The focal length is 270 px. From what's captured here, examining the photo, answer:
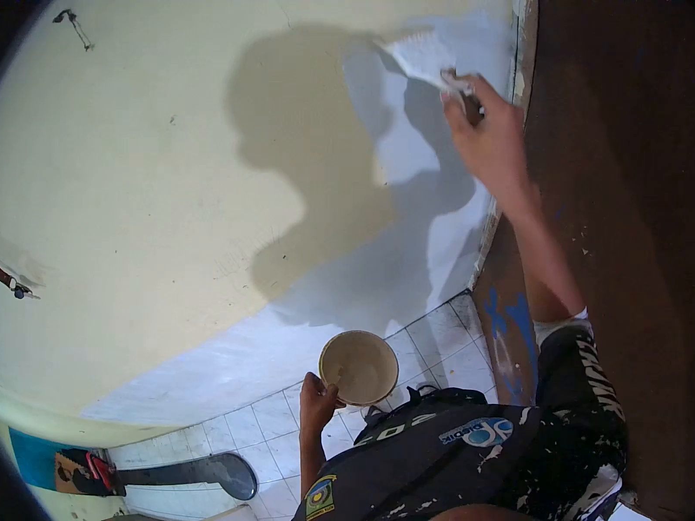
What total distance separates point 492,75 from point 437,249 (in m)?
0.571

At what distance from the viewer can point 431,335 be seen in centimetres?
146.2

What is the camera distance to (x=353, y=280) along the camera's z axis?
76.4 cm

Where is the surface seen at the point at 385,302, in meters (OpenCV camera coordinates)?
(0.149, 0.166, 1.051)

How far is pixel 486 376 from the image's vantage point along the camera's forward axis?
4.164 feet

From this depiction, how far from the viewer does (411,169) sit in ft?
1.623

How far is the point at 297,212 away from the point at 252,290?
0.787 ft

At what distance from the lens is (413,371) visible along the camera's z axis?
1.408 m

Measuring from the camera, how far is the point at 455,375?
132.3cm

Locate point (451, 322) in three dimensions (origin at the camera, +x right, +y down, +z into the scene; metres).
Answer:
(0.603, 0.367, 1.446)

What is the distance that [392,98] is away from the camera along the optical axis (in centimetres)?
35.0

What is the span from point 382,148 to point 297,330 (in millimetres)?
670

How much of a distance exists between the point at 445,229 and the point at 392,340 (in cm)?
98.8

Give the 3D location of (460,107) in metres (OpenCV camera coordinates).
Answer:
(0.113, -0.159, 0.223)

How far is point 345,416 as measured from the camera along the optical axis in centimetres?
142.1

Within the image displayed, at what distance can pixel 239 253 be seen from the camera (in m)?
0.483
